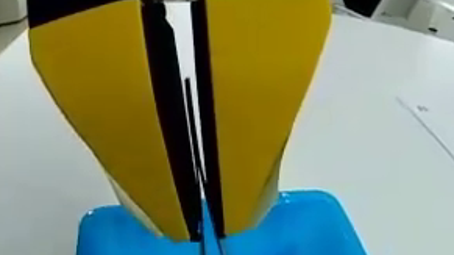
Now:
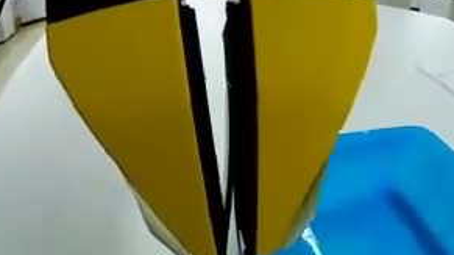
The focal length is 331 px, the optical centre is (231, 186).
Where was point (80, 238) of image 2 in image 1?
out of view
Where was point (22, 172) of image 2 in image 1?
out of view
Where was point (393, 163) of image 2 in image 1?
[282, 229]
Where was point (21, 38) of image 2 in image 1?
hidden
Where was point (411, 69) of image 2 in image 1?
[386, 99]
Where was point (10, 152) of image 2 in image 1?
out of view
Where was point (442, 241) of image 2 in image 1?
out of view
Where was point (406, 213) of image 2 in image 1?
out of view
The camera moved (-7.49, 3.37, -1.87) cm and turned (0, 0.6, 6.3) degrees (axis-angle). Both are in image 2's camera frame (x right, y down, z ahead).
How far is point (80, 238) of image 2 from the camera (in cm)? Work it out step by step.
Match in image 1: out of view, so can't triangulate
Depth by eye ≈ 17.9 cm
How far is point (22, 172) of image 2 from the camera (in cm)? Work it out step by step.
Match in image 1: out of view, so can't triangulate
Depth by eye ≈ 22.1 cm
